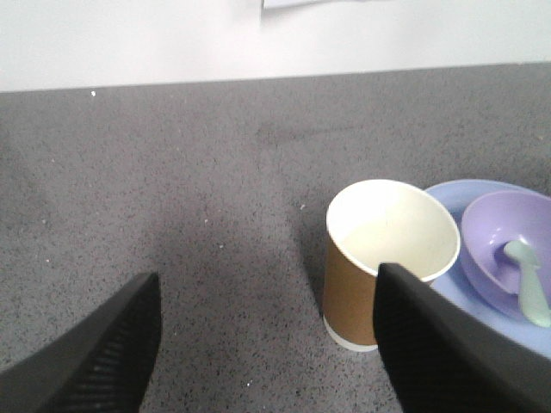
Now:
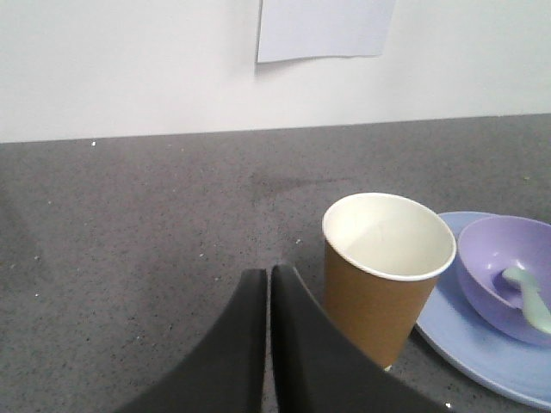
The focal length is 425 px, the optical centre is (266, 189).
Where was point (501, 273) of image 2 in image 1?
[503, 246]
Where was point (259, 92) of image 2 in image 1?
[266, 38]
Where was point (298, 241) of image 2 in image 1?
[302, 206]
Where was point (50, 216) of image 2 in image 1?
[55, 176]
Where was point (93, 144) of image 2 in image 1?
[93, 94]
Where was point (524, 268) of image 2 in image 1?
[527, 242]
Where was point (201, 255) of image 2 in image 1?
[205, 220]
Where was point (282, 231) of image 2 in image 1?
[287, 195]
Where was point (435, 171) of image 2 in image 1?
[446, 129]
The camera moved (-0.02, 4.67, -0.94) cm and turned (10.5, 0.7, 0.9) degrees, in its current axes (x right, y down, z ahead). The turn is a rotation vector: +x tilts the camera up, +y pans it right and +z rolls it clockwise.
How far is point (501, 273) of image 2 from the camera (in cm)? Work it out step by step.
In image 1: (503, 246)
Lens distortion: small
Corrected for the turn = (503, 246) rotated by (-10.5, -0.7, -0.9) degrees = (507, 324)
Shift in y = 324 - 273 = 51 px
Pixels from centre = 324 - 189 = 135 px
Depth = (focal length * move down - pixels from centre * move ahead) / shift = (425 * 4.67 - 135 * (-0.94)) / 51 = (1984.75 - (-126.9)) / 51 = 2111.65 / 51 = 41.4 cm
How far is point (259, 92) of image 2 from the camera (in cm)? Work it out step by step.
In image 1: (266, 38)
Lens distortion: small
Corrected for the turn = (266, 38) rotated by (-10.5, -0.7, -0.9) degrees = (259, 121)
Shift in y = 121 - 92 = 29 px
Pixels from centre = 121 - 189 = -68 px
Depth = (focal length * move down - pixels from centre * move ahead) / shift = (425 * 4.67 - (-68) * (-0.94)) / 29 = (1984.75 - 63.92) / 29 = 1920.83 / 29 = 66.2 cm
